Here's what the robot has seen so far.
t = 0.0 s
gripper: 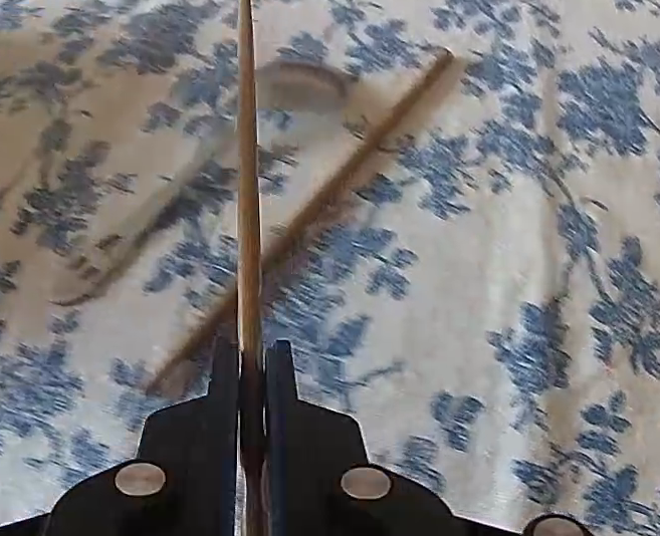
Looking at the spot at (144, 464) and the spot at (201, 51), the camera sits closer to the spot at (144, 464).
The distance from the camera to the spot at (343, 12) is 31 cm.
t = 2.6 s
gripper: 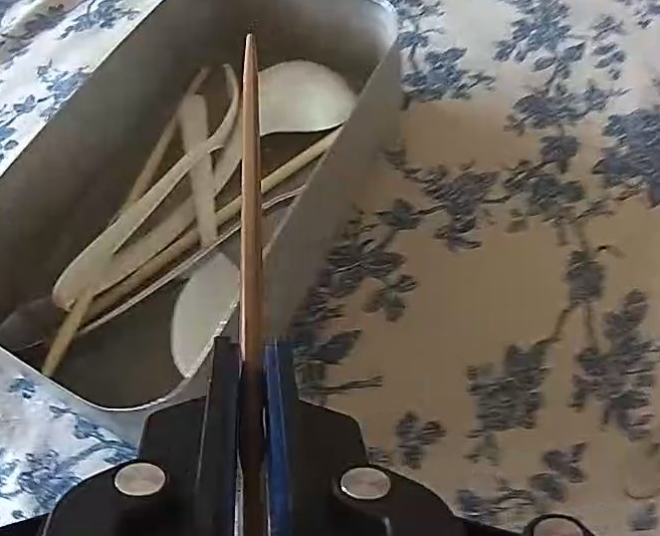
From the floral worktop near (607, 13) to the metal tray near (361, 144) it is 20 cm.
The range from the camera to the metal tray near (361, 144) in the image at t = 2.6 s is 25 cm.
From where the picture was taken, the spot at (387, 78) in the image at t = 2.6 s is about 25 cm away.
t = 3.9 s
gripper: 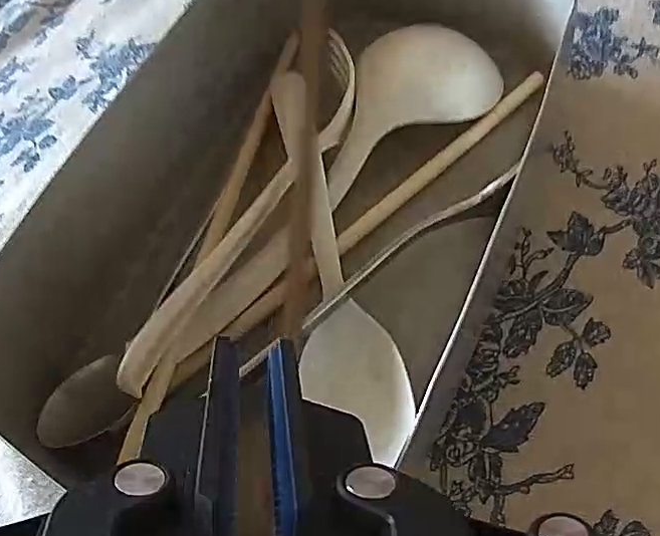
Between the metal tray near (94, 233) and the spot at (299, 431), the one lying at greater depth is the metal tray near (94, 233).
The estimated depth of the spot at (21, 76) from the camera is 28 cm.
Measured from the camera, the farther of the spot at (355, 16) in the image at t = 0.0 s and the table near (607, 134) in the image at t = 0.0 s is the spot at (355, 16) in the image at t = 0.0 s.
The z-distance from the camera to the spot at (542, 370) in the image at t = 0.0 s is 20 cm.
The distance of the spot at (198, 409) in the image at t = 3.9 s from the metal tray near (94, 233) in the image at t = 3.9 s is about 11 cm.
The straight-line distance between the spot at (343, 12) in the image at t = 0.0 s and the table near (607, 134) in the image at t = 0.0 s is 15 cm.
